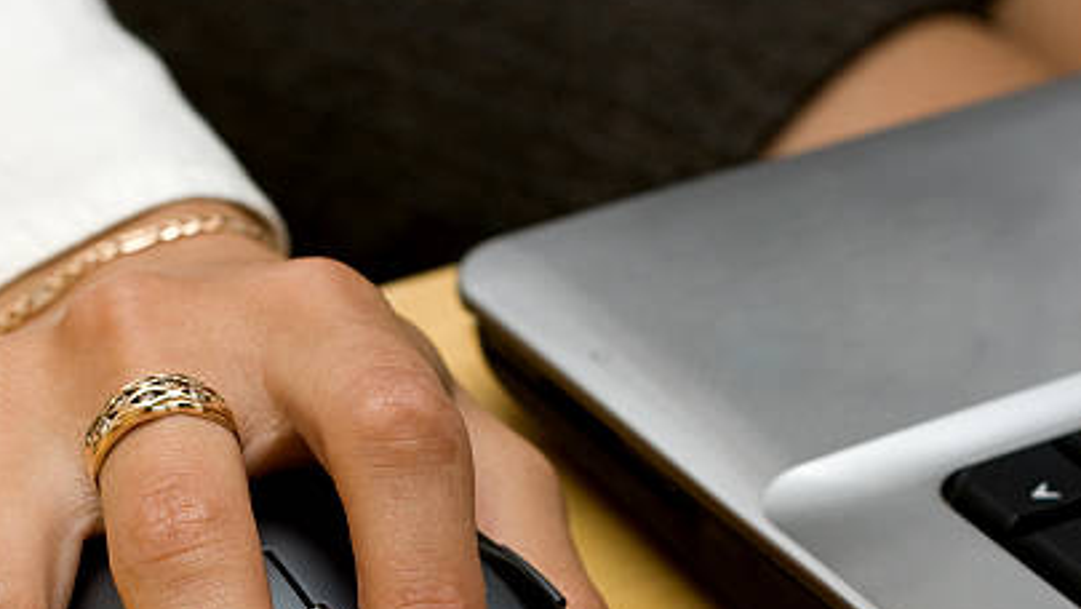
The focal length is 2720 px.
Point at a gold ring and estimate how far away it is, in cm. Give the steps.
Location: (150, 410)
Edge pixels: (84, 436), (214, 391)
Apparent size = sqrt((214 - 84)^2 + (436 - 391)^2) = 138 px
Physical size ≈ 1.9 cm
Distance = focal length * physical size / apparent size = 2720 * 1.9 / 138 = 37.4 cm
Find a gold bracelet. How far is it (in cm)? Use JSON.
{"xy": [89, 263], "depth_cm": 47.0}
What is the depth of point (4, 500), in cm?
37.3
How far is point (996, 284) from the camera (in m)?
0.41
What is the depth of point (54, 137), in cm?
48.3
